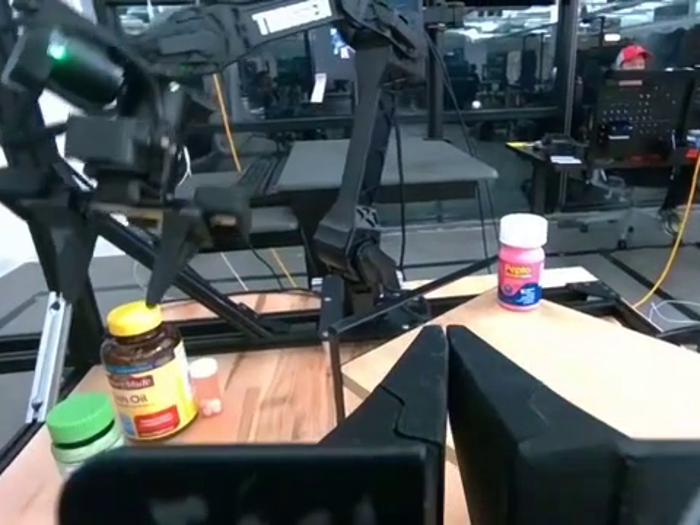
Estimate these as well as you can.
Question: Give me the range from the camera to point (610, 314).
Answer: about 643 millimetres

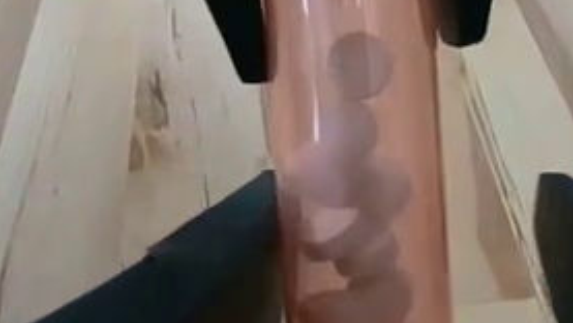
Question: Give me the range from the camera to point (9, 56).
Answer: about 275 millimetres

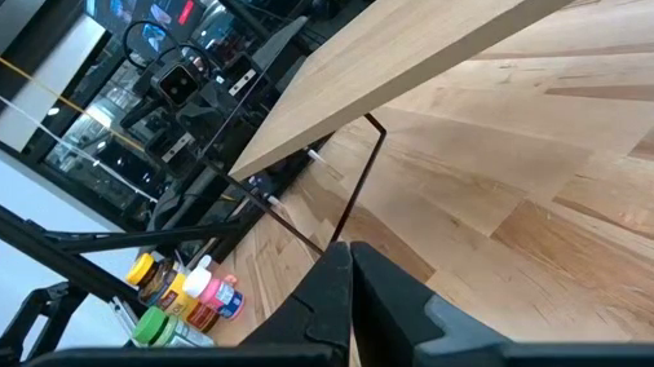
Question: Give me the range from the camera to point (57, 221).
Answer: about 2569 millimetres

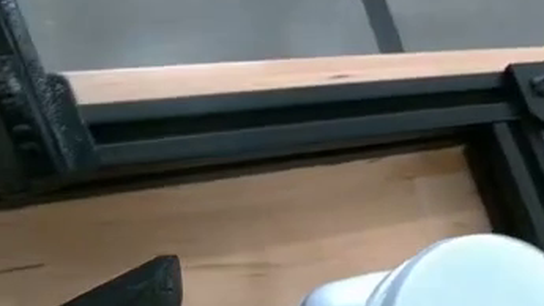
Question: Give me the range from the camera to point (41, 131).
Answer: about 132 millimetres

